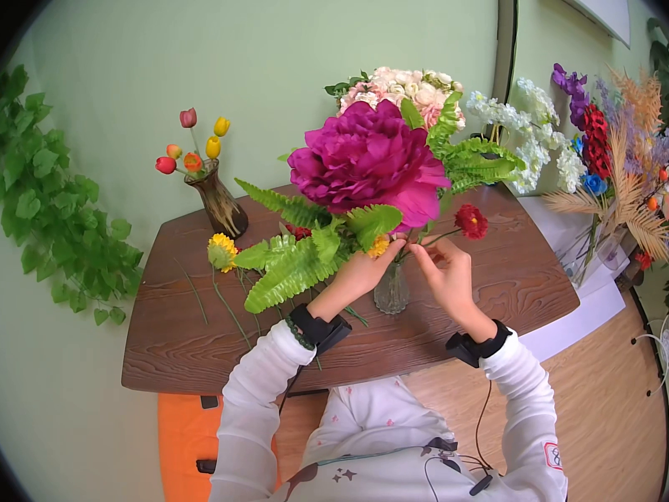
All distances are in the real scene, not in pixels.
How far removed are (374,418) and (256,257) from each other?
460mm

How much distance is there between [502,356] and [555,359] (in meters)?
1.161

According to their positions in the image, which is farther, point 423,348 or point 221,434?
point 423,348

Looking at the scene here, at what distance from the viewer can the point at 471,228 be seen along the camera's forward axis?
253mm

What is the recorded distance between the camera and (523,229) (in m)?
0.552

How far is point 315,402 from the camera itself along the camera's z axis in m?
1.016

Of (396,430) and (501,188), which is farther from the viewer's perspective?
(501,188)

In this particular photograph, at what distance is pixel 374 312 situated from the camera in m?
0.491

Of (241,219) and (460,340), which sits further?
(241,219)

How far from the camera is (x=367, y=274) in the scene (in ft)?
1.094

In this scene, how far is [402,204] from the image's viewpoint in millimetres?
245

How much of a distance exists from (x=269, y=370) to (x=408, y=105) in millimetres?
358

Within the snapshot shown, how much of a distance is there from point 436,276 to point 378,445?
37.1cm

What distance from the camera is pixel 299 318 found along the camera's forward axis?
0.319m

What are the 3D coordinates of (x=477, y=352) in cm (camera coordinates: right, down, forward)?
(21.0, 14.9, 31.6)

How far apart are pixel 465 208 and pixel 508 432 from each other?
321 mm

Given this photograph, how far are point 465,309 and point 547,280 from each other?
1.202 ft

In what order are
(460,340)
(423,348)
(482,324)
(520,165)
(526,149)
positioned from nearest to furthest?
1. (520,165)
2. (482,324)
3. (460,340)
4. (423,348)
5. (526,149)

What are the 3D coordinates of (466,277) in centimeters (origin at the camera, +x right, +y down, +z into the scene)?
(16.7, 3.2, 29.4)

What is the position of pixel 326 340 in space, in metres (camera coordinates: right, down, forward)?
(-0.013, 0.128, 0.351)

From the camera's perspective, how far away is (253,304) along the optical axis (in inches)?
8.77

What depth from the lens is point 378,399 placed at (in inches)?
19.93

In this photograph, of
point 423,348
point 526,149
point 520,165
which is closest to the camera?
point 520,165
